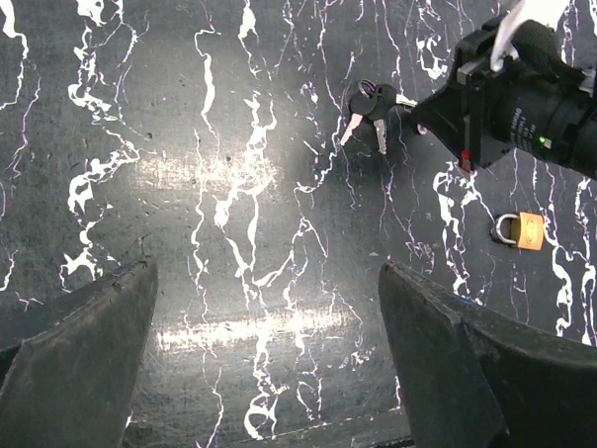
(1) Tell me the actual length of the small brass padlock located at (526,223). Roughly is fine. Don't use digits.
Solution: two inches
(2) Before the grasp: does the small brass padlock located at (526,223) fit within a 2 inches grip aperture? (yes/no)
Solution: yes
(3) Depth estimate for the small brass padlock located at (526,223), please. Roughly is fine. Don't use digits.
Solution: seventeen inches
